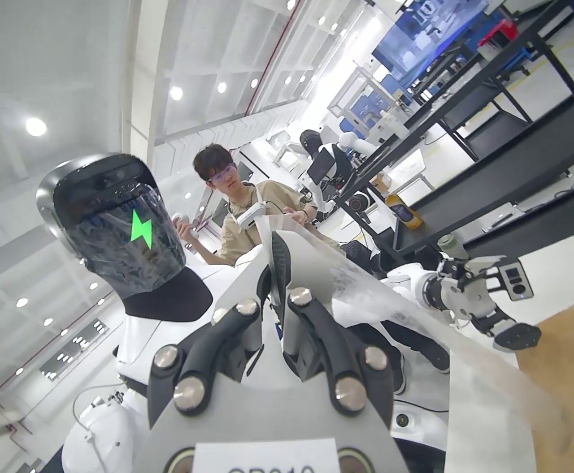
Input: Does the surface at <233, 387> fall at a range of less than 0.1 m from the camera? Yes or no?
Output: yes
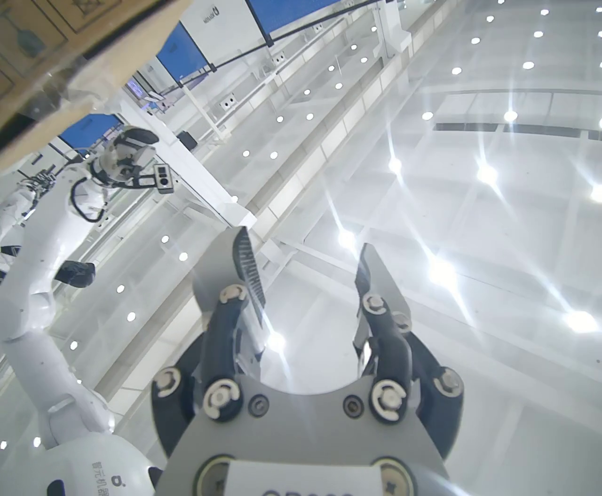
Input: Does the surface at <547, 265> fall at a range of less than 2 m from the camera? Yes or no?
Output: no
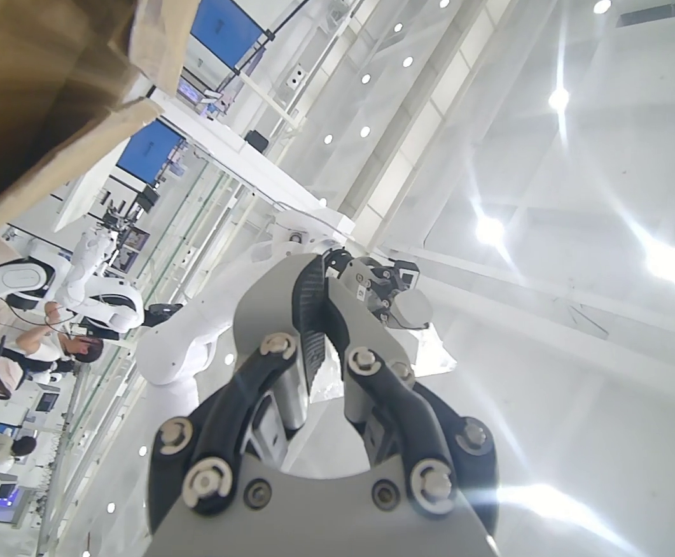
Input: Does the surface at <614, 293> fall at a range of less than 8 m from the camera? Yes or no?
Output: yes
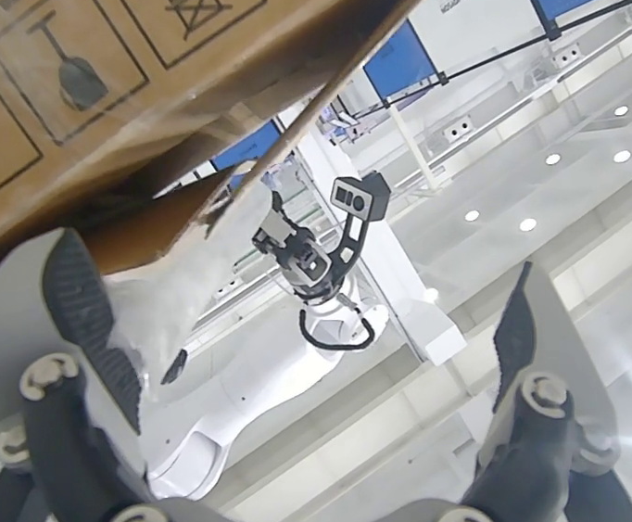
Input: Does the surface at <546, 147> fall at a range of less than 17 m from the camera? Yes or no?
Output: yes
